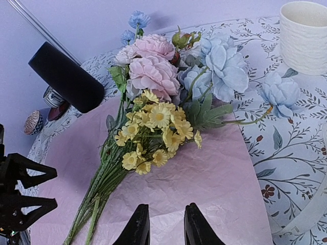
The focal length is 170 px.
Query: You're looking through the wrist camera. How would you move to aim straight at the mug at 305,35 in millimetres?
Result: Right 181 millimetres, then up 122 millimetres
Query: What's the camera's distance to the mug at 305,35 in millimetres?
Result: 154 millimetres
